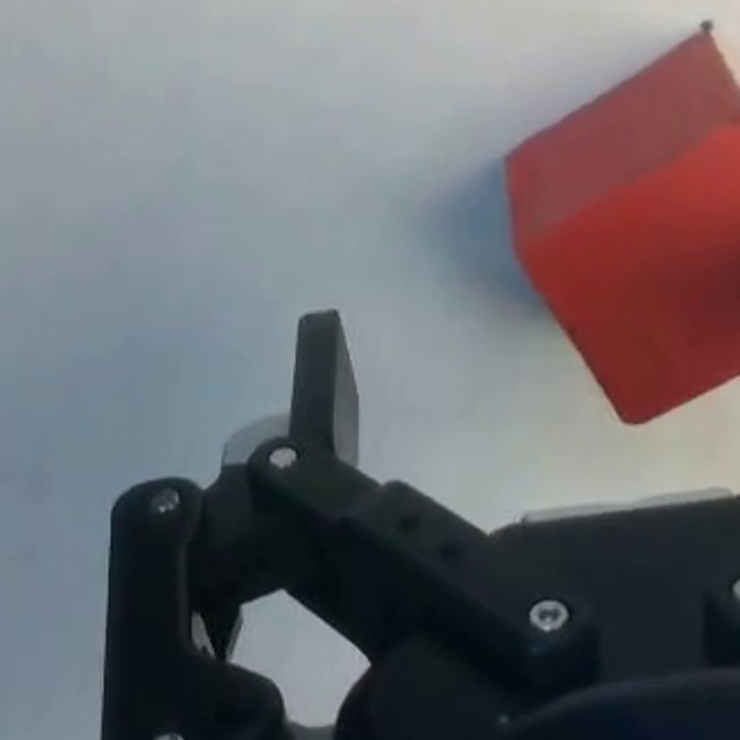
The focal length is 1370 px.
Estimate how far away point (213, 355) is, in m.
0.328
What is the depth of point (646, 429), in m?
0.336
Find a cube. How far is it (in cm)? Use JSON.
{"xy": [666, 228], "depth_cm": 25.2}
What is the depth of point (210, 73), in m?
0.290
